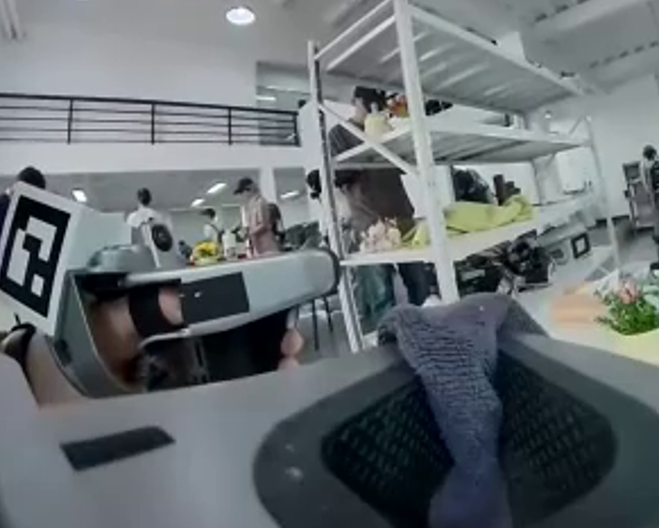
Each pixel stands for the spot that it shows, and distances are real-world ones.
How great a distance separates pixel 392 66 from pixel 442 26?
1.344 ft

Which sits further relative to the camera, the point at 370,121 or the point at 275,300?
the point at 370,121

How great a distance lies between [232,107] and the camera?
7009 millimetres

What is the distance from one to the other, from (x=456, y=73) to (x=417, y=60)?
0.303m

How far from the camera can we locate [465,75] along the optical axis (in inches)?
61.31

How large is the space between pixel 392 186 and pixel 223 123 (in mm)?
6361

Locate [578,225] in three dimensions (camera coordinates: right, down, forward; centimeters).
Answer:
(160.5, -18.2, 185.4)

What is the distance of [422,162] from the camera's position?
38.45 inches

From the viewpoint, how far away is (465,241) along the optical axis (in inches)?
43.24

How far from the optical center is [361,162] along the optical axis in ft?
5.119

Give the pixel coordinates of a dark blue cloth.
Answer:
(451,379)

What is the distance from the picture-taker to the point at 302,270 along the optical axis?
0.168 metres

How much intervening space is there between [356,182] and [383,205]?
0.197 metres

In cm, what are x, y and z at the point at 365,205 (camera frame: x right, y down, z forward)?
(18.7, -31.6, 189.5)

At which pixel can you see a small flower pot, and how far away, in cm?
(632, 313), 48.5 cm

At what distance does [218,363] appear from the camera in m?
0.192

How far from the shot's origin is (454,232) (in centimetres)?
133.7
